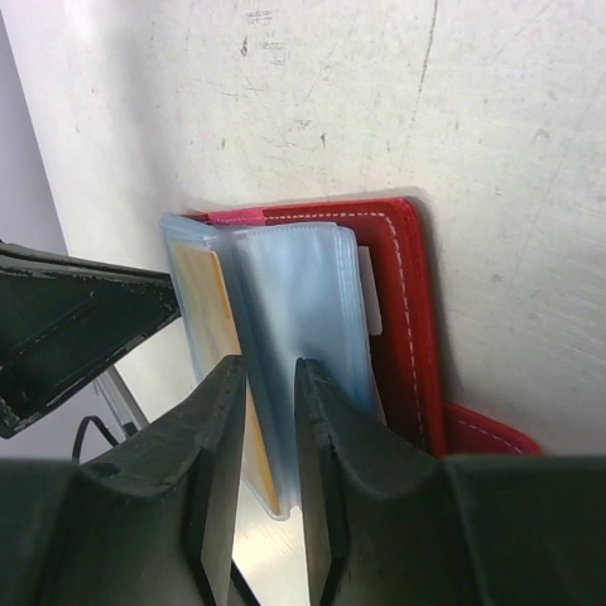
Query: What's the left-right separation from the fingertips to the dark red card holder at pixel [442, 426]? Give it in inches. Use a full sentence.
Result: The lateral shift required before the jaws line up with the dark red card holder at pixel [442, 426] is 1.4 in to the right.
